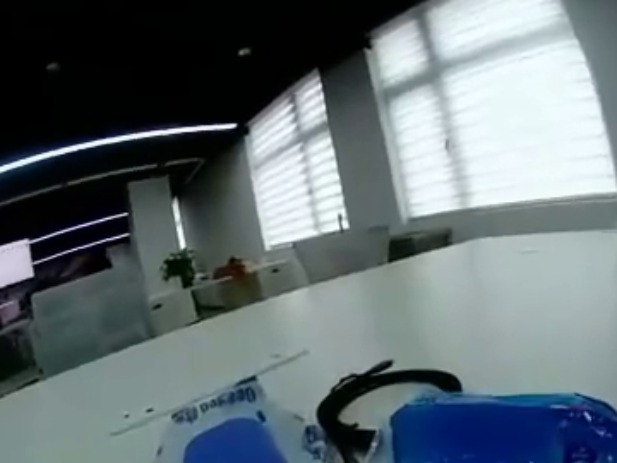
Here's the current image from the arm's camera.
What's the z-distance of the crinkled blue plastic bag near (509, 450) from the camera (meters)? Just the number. 0.120
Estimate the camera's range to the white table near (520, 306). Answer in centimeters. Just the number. 44.9
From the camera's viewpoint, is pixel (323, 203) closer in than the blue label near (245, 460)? no
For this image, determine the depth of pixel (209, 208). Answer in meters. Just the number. 5.693
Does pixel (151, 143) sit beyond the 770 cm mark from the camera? no
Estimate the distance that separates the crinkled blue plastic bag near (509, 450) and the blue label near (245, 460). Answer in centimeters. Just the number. 17.4
